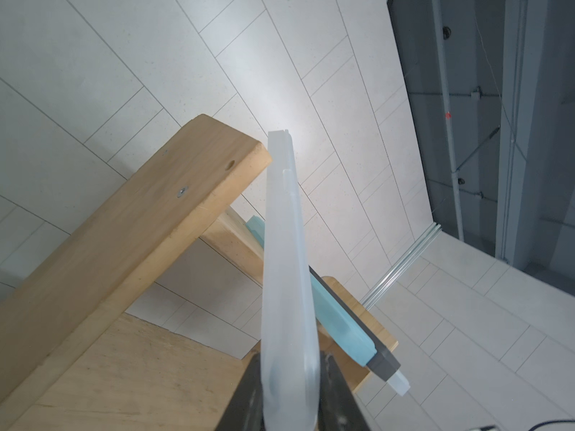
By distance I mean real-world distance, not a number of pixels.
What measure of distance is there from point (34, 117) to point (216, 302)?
469mm

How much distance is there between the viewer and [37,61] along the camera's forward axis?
34.3 centimetres

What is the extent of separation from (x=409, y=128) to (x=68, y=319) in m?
0.762

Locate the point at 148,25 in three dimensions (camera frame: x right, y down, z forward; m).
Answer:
(-0.205, -0.263, 0.379)

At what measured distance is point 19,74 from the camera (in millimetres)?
340

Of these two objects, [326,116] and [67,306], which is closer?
[67,306]

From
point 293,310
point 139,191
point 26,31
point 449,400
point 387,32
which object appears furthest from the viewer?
point 449,400

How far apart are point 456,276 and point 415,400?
0.401m

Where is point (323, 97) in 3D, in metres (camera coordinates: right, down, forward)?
(0.080, -0.237, 0.533)

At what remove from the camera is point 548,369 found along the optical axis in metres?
0.582

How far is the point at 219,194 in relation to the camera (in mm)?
147

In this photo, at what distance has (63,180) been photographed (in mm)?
397

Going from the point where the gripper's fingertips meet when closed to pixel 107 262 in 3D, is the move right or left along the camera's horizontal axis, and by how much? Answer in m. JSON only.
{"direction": "left", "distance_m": 0.130}

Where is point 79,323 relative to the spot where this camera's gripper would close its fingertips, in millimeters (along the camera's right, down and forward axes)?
(-122, 3, 47)

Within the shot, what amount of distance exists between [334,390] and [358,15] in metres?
0.605

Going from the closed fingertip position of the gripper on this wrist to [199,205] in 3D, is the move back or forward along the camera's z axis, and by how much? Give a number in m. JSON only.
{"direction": "forward", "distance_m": 0.052}

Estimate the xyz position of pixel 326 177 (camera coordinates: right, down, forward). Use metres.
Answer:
(0.100, -0.088, 0.622)

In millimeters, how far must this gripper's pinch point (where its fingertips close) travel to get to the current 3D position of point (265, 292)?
28

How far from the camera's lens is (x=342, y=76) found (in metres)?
0.528

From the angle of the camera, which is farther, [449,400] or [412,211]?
[412,211]

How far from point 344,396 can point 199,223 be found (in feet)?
0.380

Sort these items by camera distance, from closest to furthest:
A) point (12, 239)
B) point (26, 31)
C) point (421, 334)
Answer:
point (26, 31) < point (12, 239) < point (421, 334)

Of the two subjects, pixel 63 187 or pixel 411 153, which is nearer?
pixel 63 187

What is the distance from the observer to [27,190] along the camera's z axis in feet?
1.254

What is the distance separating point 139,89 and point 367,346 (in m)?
0.463

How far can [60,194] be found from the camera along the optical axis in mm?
402

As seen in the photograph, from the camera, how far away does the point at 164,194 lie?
19.3 centimetres
